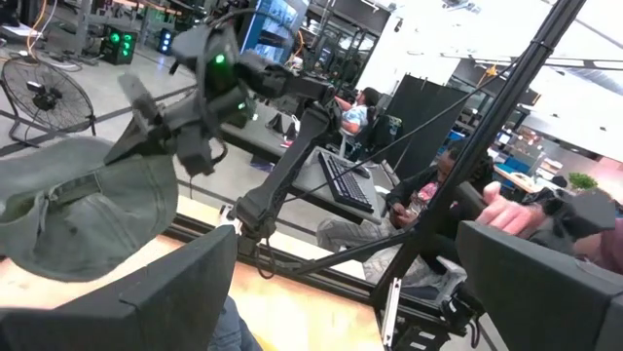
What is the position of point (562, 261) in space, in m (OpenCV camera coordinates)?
(0.058, 0.019, 0.073)

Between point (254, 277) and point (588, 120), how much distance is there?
581.3 centimetres

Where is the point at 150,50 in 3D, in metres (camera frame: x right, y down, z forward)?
(-3.150, -2.475, 6.018)

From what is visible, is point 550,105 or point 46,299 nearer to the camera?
point 46,299

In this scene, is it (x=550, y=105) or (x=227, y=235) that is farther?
(x=550, y=105)

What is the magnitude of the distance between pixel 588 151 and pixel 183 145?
5.962m

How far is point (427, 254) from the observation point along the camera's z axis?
157.9 centimetres

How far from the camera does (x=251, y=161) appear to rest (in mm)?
3587

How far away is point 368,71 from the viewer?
17.985 ft

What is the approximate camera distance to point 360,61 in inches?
211.04

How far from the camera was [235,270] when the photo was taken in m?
0.720

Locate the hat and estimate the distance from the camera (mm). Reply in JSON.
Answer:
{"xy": [88, 211], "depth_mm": 358}

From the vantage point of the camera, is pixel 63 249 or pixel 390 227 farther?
pixel 390 227

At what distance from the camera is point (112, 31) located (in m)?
4.644

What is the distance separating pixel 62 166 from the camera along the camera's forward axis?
0.372 m

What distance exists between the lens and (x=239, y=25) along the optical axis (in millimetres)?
986

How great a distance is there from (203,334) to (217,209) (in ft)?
2.772

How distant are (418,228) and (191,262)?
0.719 metres
